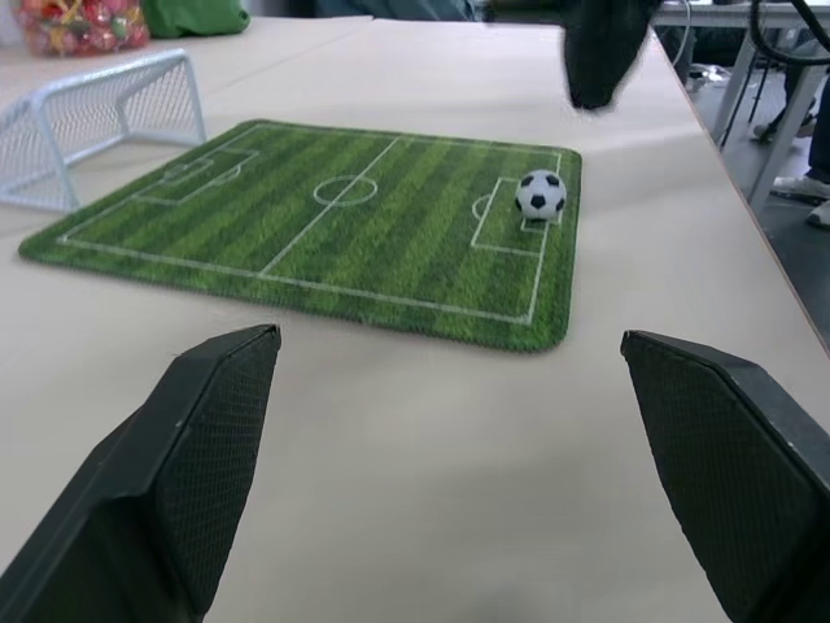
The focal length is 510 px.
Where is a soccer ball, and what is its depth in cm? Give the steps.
Position in the image: (542, 192)
Opposite edges: (515, 195), (566, 195)
Span in pixels = 566 − 515 = 51 px
Physical span ≈ 2.2 cm
Distance from the camera = focal length × physical span / span in pixels = 510 × 2.2 / 51 = 22.0 cm
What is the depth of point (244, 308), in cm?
19.0
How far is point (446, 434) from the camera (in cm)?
14.0
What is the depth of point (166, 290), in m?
0.200
